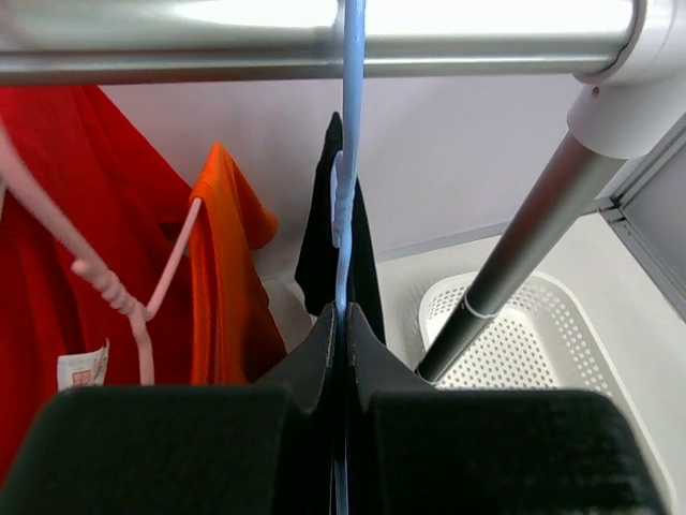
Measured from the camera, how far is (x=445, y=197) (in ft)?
2.090

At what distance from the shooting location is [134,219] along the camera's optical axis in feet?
1.187

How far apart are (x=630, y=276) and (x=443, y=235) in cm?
33.8

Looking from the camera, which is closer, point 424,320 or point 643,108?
point 643,108

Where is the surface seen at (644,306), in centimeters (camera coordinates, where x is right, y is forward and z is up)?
(50.2, 69.8, -7.6)

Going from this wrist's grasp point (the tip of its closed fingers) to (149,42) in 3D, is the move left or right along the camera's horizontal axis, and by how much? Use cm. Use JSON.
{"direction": "left", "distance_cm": 3.4}

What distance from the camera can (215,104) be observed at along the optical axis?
385 millimetres

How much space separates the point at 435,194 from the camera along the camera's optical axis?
624mm

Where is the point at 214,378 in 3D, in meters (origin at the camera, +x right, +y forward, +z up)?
(-0.078, 0.246, -0.069)

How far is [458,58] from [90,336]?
215mm

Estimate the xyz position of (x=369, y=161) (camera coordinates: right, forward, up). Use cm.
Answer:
(2.8, 51.6, 12.2)

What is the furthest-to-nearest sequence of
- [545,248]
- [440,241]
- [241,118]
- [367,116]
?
[440,241] → [367,116] → [241,118] → [545,248]

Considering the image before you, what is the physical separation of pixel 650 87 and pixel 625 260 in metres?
0.774

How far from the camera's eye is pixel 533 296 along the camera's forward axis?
0.632 metres

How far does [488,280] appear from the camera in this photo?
20.5 centimetres

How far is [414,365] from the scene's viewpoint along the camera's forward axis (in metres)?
0.610

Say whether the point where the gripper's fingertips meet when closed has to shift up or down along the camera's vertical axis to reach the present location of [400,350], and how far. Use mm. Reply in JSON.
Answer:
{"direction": "down", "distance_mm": 115}

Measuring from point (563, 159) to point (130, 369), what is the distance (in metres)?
0.238

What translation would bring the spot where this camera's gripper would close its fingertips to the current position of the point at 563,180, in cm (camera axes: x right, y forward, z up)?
(7.6, -0.8, 4.5)

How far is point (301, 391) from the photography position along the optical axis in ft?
0.245

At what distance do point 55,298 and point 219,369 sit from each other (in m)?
0.093

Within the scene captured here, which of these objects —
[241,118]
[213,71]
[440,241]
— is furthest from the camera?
[440,241]

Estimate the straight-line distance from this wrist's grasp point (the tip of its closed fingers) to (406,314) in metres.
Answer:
0.518

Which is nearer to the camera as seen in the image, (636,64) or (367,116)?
(636,64)

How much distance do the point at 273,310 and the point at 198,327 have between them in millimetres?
409

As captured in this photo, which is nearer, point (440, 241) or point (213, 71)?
point (213, 71)

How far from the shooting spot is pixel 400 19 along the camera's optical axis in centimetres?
8.3
